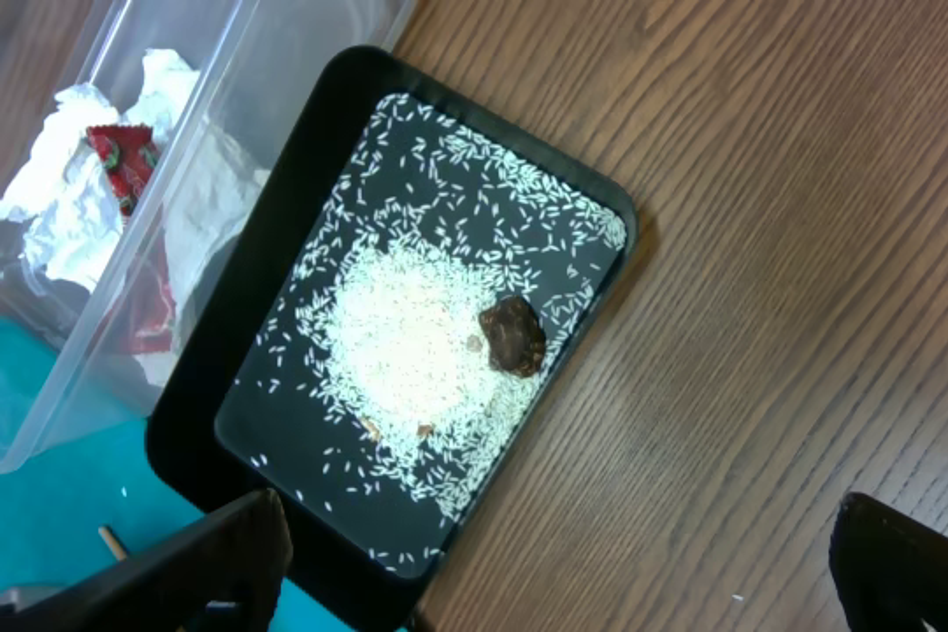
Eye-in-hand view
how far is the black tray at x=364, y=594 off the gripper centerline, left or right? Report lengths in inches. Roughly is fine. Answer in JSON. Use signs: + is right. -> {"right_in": -4}
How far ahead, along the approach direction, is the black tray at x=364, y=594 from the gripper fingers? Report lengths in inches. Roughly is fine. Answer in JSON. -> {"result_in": 6}
